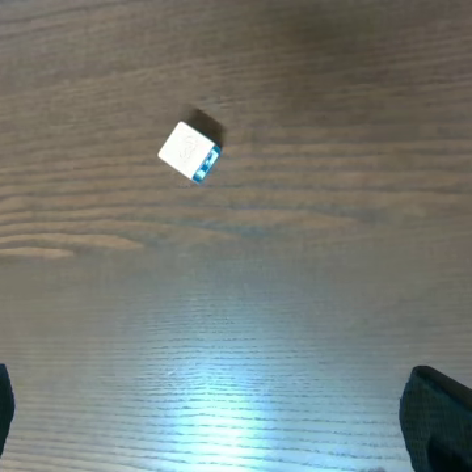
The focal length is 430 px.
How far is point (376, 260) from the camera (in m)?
0.30
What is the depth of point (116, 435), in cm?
34.1
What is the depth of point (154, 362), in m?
0.33
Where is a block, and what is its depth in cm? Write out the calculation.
Position in the image: (189, 151)
Edges: (178, 171), (201, 136)
Span in pixels = √((201 - 178)² + (171 - 136)²) = 42 px
Actual span ≈ 2.9 cm
Depth = focal length · actual span / span in pixels = 430 · 2.9 / 42 = 29.7 cm
